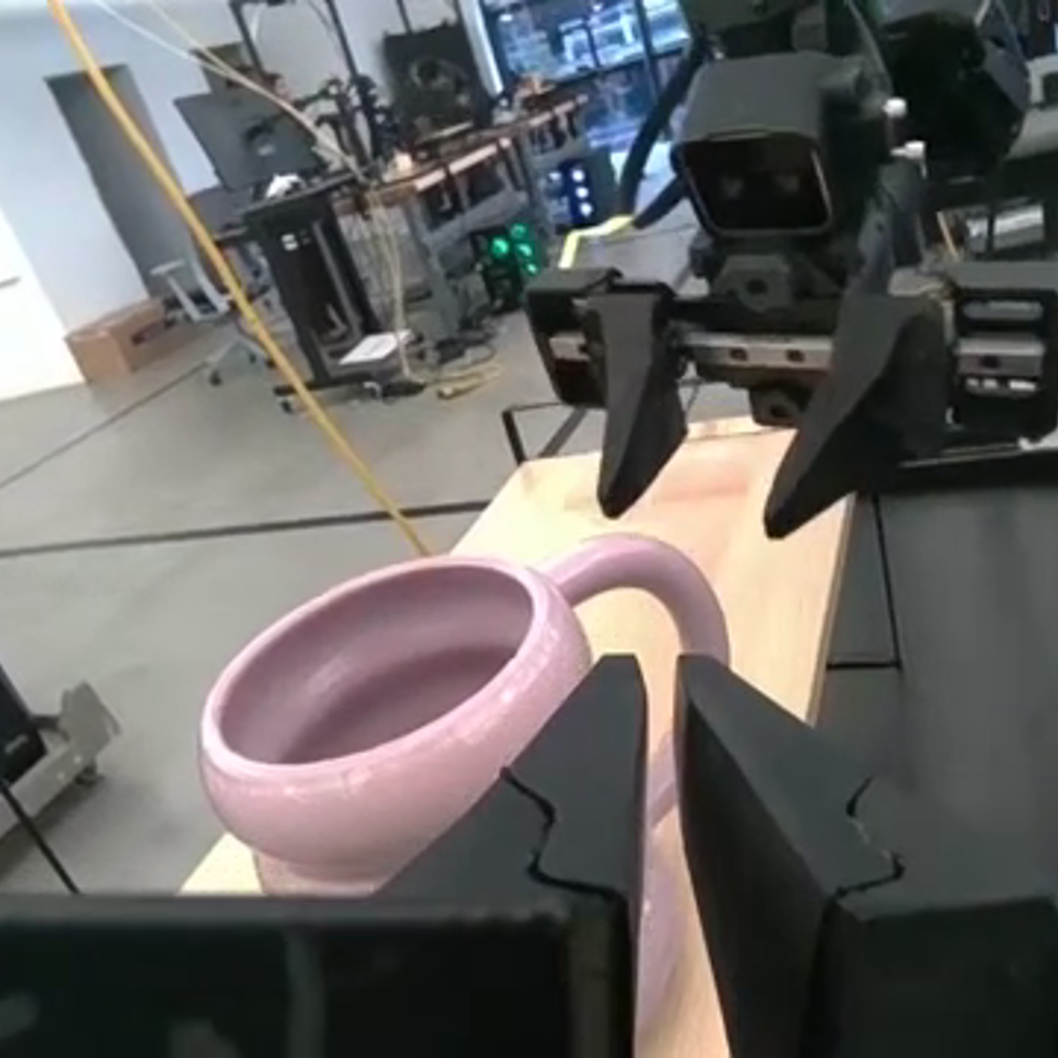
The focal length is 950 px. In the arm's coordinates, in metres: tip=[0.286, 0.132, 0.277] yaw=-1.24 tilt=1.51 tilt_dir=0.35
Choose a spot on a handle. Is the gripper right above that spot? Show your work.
Handle: at (618, 559)
Where the gripper would land: below the picture
Gap right in the picture ~ -0.009 m
Gap up in the picture ~ 0.107 m
Picture right, in the arm's axes = (cos(yaw), sin(yaw)) = (cos(-1.24), sin(-1.24)) = (0.325, -0.946)
Picture up, in the arm's axes = (-sin(yaw), cos(yaw)) = (0.946, 0.325)
Move = gap right * picture right + gap up * picture up = -0.009 * (0.325, -0.946) + 0.107 * (0.946, 0.325) = (0.098, 0.043) m
Target = tip + move = (0.286, 0.132) + (0.098, 0.043) = (0.384, 0.175) m
Length of the move = sqrt(0.098**2 + 0.043**2) = 0.107 m
Lined up (within 0.02 m)? 0.107 >= 0.02, so no
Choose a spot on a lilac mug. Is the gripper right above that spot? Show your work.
Lilac mug: at (383, 700)
Where the gripper would land: below the picture
Gap right in the picture ~ -0.073 m
Gap up in the picture ~ 0.101 m
Picture right, in the arm's axes = (cos(yaw), sin(yaw)) = (cos(-1.24), sin(-1.24)) = (0.325, -0.946)
Picture up, in the arm's axes = (-sin(yaw), cos(yaw)) = (0.946, 0.325)
Move = gap right * picture right + gap up * picture up = -0.073 * (0.325, -0.946) + 0.101 * (0.946, 0.325) = (0.072, 0.102) m
Target = tip + move = (0.286, 0.132) + (0.072, 0.102) = (0.358, 0.234) m
Length of the move = sqrt(0.072**2 + 0.102**2) = 0.125 m
Lined up (within 0.02 m)? 0.125 >= 0.02, so no
